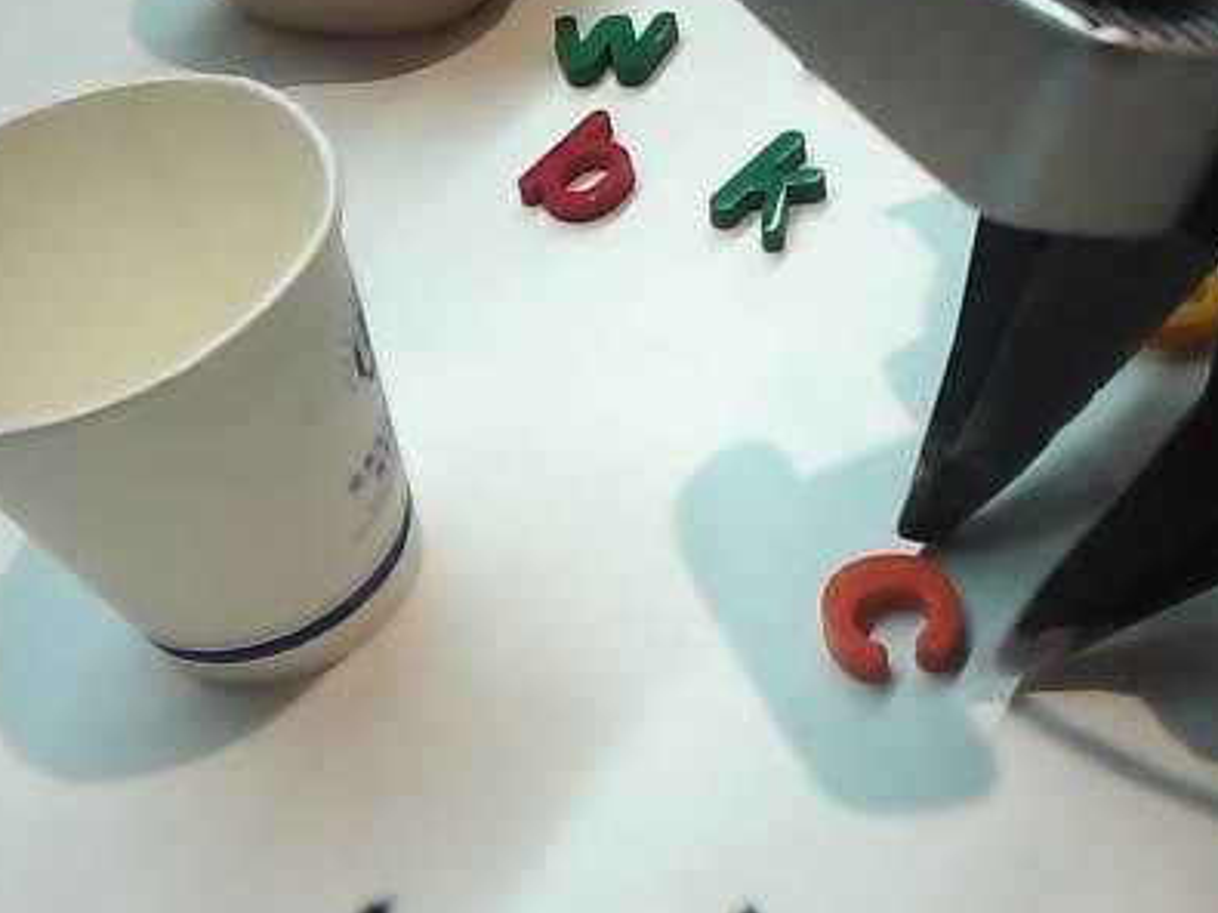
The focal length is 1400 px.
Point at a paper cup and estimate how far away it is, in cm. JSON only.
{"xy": [103, 306], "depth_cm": 24.3}
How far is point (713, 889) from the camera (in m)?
0.217
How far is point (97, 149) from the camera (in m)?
0.230
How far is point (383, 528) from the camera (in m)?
0.243
